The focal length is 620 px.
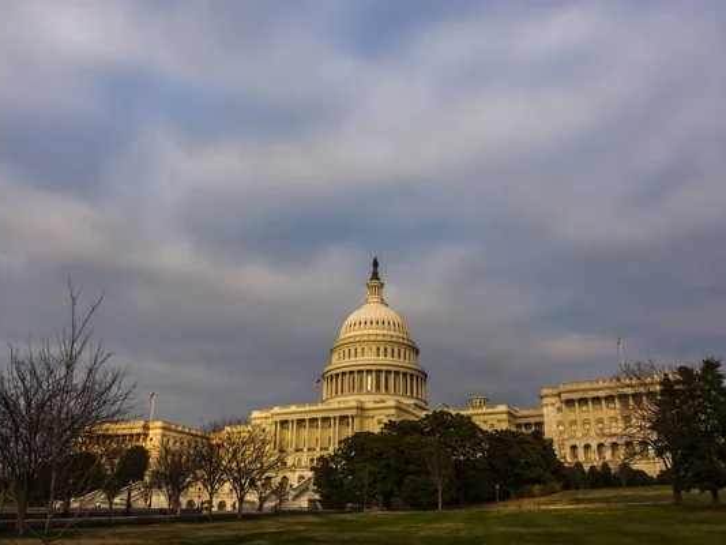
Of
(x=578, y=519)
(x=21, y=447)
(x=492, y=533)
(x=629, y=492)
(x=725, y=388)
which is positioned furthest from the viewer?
(x=629, y=492)

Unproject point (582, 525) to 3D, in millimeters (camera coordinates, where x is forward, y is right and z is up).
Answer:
(36131, 12934, -14893)

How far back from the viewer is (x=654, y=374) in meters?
68.4

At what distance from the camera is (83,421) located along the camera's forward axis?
2032 centimetres

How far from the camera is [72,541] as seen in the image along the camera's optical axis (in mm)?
29345

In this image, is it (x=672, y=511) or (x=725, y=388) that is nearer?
(x=672, y=511)

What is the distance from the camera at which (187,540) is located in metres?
31.0

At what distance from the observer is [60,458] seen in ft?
60.6

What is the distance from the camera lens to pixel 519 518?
142ft

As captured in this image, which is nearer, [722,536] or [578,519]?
[722,536]

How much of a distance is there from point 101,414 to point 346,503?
60.4 m

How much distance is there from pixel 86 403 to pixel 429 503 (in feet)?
213

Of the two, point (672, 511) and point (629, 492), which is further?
point (629, 492)

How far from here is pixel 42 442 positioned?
20736 millimetres

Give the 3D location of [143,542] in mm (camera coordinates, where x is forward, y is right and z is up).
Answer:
(28872, -10221, -12604)

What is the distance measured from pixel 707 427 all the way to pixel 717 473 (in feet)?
15.2

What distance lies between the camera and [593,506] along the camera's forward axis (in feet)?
184

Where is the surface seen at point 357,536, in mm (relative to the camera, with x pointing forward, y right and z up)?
(32009, -279, -13691)

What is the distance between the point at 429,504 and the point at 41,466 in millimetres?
62965

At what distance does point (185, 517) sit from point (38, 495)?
23711mm

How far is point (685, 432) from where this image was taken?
5233 centimetres

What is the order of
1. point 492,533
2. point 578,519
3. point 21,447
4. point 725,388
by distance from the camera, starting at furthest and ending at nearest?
point 725,388 > point 578,519 > point 492,533 > point 21,447

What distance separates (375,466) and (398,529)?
143 ft
